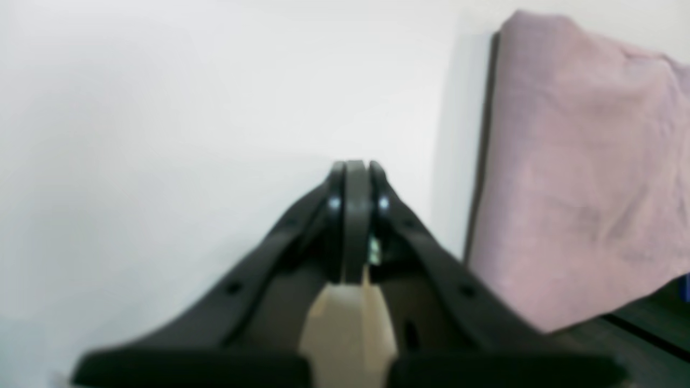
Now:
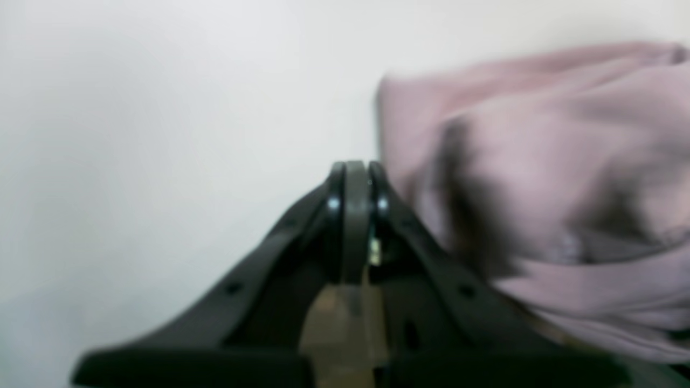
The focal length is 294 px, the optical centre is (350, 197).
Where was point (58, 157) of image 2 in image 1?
out of view
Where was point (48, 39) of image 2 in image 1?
out of view
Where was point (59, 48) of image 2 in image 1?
out of view
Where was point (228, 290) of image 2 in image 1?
on the gripper
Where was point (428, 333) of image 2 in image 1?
on the gripper
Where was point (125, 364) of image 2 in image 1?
on the gripper
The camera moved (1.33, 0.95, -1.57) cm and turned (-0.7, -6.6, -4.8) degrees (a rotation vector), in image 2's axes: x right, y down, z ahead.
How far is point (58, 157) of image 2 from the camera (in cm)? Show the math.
Match in image 1: out of view, so can't triangulate
Estimated depth ≈ 10.3 cm
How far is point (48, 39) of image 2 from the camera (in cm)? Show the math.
Match in image 1: out of view, so can't triangulate
Estimated depth ≈ 9.2 cm
